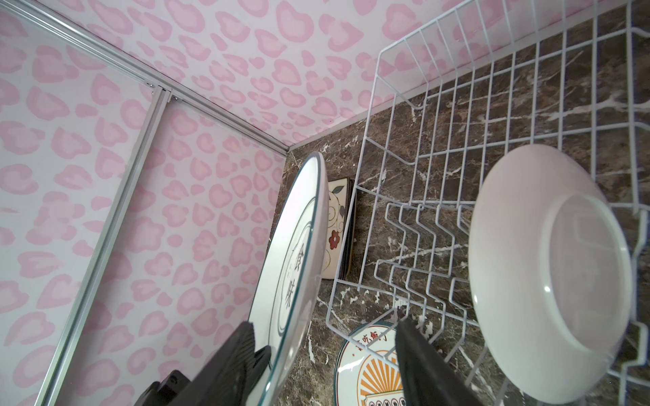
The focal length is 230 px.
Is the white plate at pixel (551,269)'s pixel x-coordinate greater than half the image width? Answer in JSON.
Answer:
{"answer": "yes"}
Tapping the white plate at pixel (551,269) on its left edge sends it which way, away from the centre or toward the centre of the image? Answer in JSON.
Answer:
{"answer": "away from the centre"}
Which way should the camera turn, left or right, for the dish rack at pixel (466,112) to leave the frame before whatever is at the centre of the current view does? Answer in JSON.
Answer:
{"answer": "left"}
